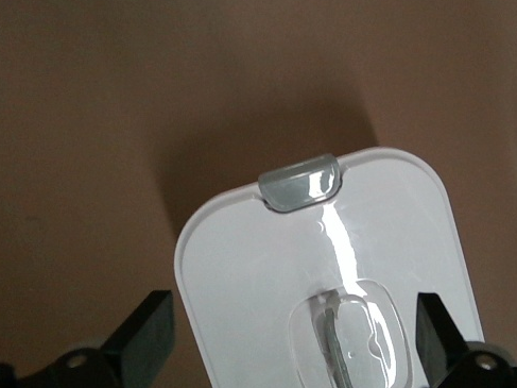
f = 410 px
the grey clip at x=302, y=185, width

1.4 inches

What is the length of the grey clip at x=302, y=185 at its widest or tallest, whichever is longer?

2.5 inches

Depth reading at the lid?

13.4 inches

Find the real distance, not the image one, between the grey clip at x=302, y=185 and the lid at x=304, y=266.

2.7 inches

